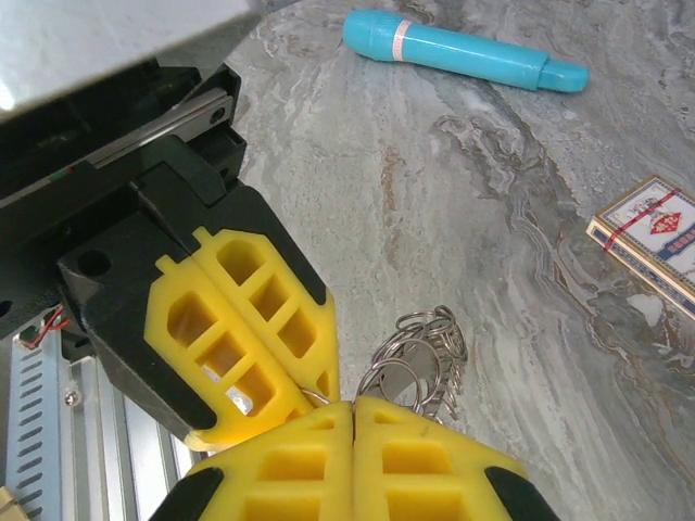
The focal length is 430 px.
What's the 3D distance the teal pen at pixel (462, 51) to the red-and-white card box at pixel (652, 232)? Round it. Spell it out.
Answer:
Twenty-two centimetres.
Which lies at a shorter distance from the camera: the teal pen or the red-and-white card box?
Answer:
The red-and-white card box.
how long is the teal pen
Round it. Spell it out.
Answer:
Twenty-four centimetres.
